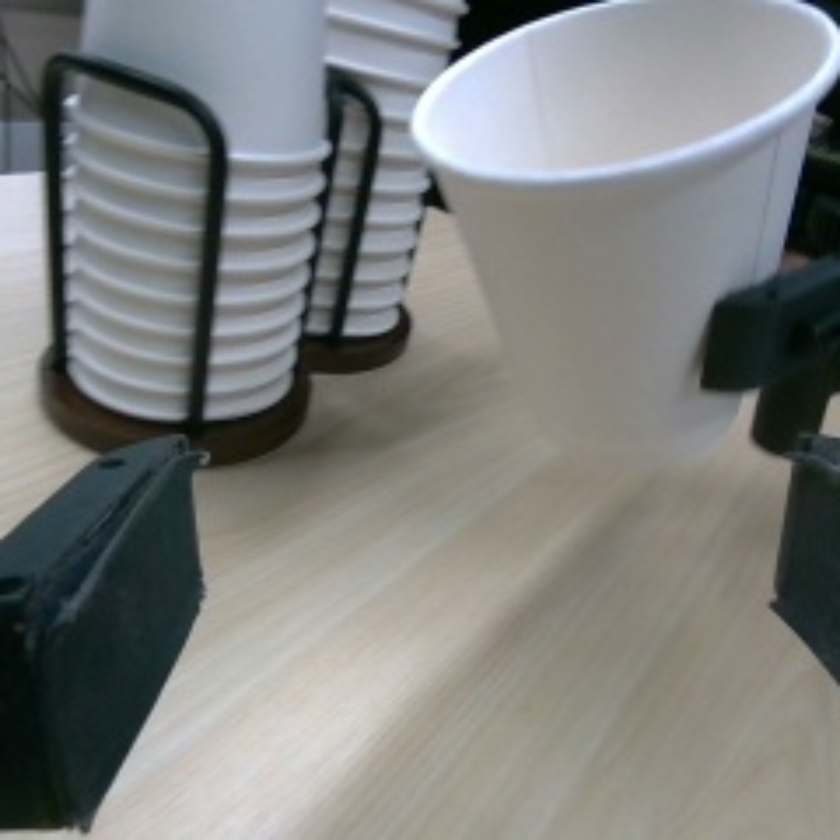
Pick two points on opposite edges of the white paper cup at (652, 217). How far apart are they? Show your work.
Physical size ~ 7.8 cm
Edge pixels: (422, 149), (777, 255)
Size in the image = sqrt((777 - 422)**2 + (255 - 149)**2) = 370 px
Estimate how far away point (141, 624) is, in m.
0.08
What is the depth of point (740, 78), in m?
0.18
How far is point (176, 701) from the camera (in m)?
0.20
